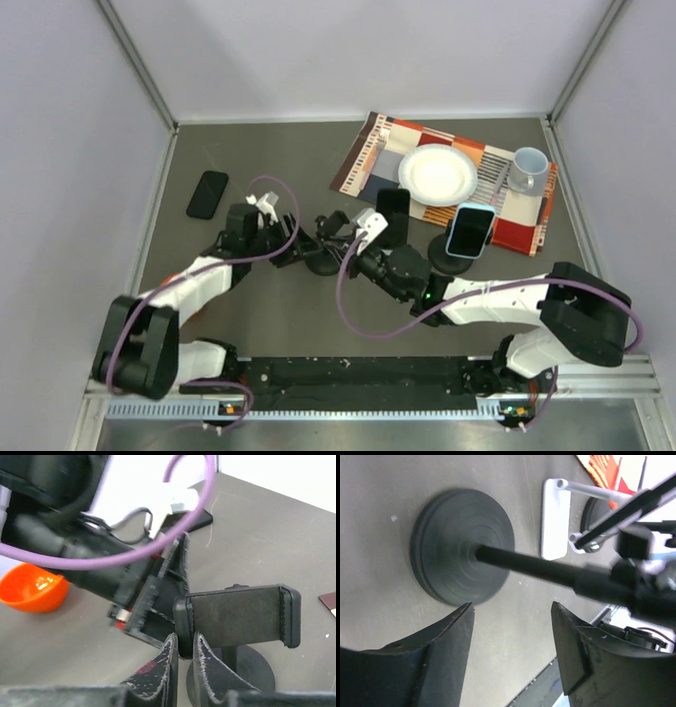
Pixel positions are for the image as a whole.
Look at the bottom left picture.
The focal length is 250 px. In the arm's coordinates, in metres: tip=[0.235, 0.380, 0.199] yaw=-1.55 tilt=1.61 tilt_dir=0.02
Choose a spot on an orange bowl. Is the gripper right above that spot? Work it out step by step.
Orange bowl: pixel (29, 586)
Spot straight below the gripper: (188, 639)
Offset right in the picture ≈ -0.304 m
Offset up in the picture ≈ 0.235 m
Picture right, in the arm's axes = (cos(yaw), sin(yaw)) = (cos(-1.55), sin(-1.55)) = (0.021, -1.000)
Picture up, in the arm's axes = (-sin(yaw), cos(yaw)) = (1.000, 0.021)
Move = offset right × picture right + offset up × picture up = -0.304 × (0.021, -1.000) + 0.235 × (1.000, 0.021) = (0.229, 0.309) m
Target = tip + move = (0.235, 0.380) + (0.229, 0.309) = (0.464, 0.689) m
Length of the move = √(0.229² + 0.309²) = 0.385 m
Lined up (within 0.02 m)? 0.385 ≥ 0.02, so no
